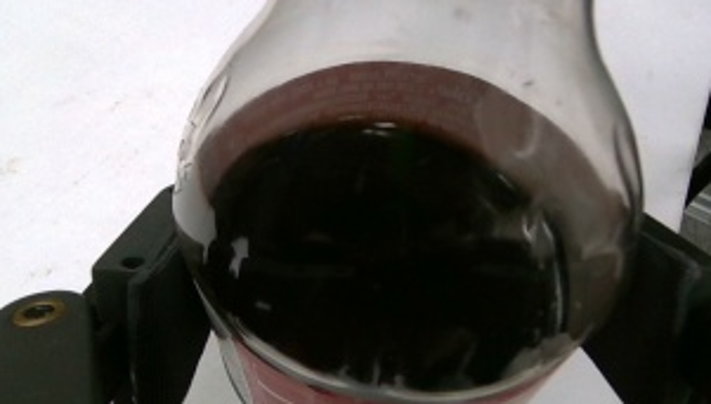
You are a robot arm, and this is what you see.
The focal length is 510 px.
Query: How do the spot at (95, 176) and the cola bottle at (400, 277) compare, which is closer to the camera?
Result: The cola bottle at (400, 277)
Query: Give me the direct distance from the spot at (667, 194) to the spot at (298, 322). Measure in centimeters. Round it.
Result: 24 cm
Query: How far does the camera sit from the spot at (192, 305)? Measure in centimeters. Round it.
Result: 9 cm
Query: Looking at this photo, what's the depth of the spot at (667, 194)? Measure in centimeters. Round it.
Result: 25 cm
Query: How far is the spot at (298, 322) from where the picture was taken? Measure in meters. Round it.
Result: 0.07 m
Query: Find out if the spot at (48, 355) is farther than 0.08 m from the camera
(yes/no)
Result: No
